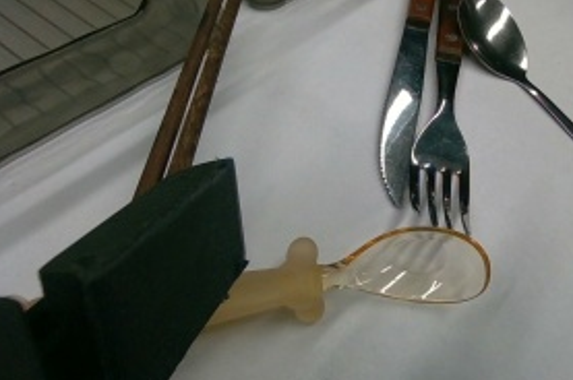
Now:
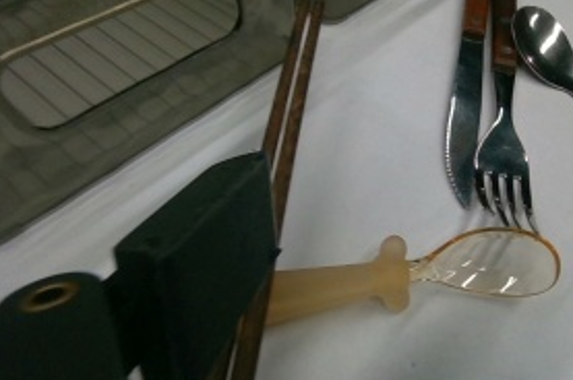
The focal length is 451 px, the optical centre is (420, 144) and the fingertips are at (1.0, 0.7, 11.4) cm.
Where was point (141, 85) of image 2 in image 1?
[28, 66]
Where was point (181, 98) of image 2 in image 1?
[80, 84]
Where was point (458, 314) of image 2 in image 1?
[379, 324]
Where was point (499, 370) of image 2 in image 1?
out of view
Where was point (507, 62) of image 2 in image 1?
[452, 51]
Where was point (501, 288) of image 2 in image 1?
[423, 293]
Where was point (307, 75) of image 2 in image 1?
[218, 59]
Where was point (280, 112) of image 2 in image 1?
[182, 100]
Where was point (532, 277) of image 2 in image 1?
[463, 281]
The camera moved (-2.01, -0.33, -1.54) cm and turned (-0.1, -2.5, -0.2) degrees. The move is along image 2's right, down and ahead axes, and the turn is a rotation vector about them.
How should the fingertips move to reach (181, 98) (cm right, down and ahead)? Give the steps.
Same point in image 1: (80, 84)
Lens distortion: small
With the camera's turn undone = (80, 84) rotated by (0.1, 2.5, 0.2) degrees = (110, 84)
Shift in x = 110 - 181 = -71 px
Pixels from centre = 110 - 420 = -310 px
Depth = (focal length × move right - pixels from centre × move ahead) / shift = (451 × (-2.01) - (-310) × (-1.54)) / (-71) = (-906.51 - 477.4) / (-71) = -1383.91 / (-71) = 19.5 cm
Right of the camera = (x - centre x) × depth / focal length = (181 - 420) × 19.5 / 451 = -10.3 cm
Down from the camera = (y - centre y) × depth / focal length = (98 - 144) × 19.5 / 451 = -2.0 cm
Offset = (right, down, depth) - fingertips = (-10.3, -2.0, 19.5) - (1.0, 0.7, 11.4) = (-11.3, -2.7, 8.1) cm
Would closing now pinch that exact spot? no
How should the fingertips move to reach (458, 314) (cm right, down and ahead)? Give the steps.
Same point in image 1: (379, 324)
Lens distortion: small
With the camera's turn undone = (379, 324) rotated by (0.1, 2.5, 0.2) degrees = (398, 322)
Shift in x = 398 - 458 = -60 px
Pixels from centre = 398 - 420 = -22 px
Depth = (focal length × move right - pixels from centre × move ahead) / shift = (451 × (-2.01) - (-22) × (-1.54)) / (-60) = (-906.51 - 33.88) / (-60) = -940.39 / (-60) = 15.7 cm
Right of the camera = (x - centre x) × depth / focal length = (458 - 420) × 15.7 / 451 = 1.3 cm
Down from the camera = (y - centre y) × depth / focal length = (314 - 144) × 15.7 / 451 = 5.9 cm
Offset = (right, down, depth) - fingertips = (1.3, 5.9, 15.7) - (1.0, 0.7, 11.4) = (0.3, 5.2, 4.3) cm
Would closing now pinch that exact spot? no
